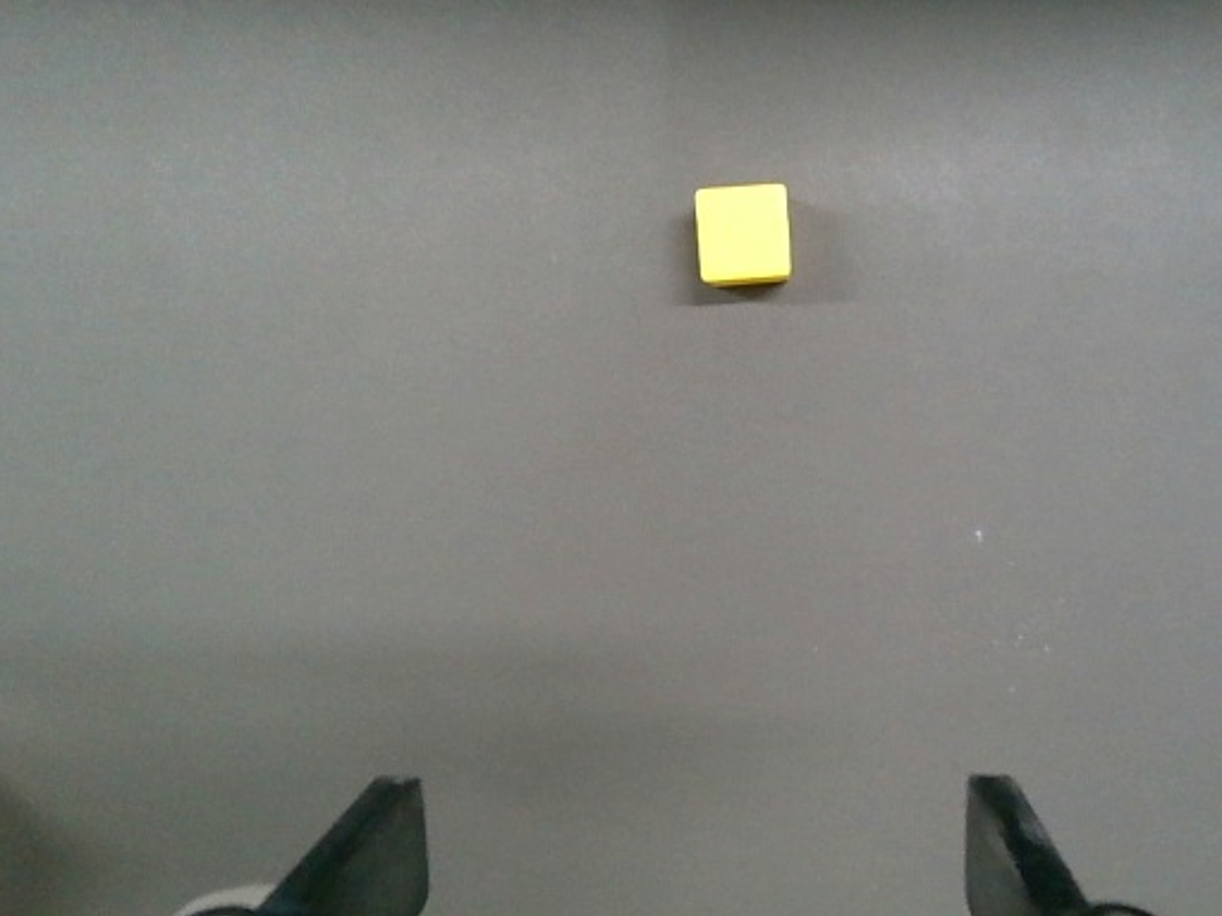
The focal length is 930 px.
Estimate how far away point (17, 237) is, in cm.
57.8
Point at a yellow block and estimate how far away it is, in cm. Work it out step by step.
Position in the image: (740, 221)
Edge pixels: (740, 188), (746, 286)
Size in pixels = sqrt((746 - 740)^2 + (286 - 188)^2) = 98 px
True size: about 5.3 cm
Depth = focal length * true size / size in pixels = 930 * 5.3 / 98 = 50.3 cm
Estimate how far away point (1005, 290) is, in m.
0.553
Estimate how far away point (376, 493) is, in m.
0.589
